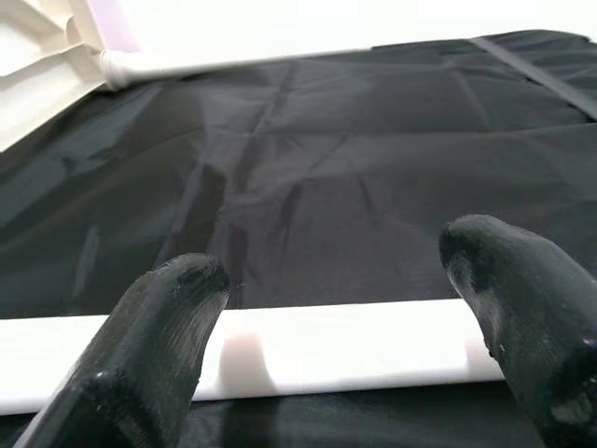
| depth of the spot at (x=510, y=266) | 7.2 cm |
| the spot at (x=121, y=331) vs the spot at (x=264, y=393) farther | the spot at (x=264, y=393) |
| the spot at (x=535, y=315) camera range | 6.4 cm |
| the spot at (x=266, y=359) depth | 13.5 cm |
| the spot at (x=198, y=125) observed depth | 32.9 cm |
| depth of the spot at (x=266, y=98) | 38.9 cm |
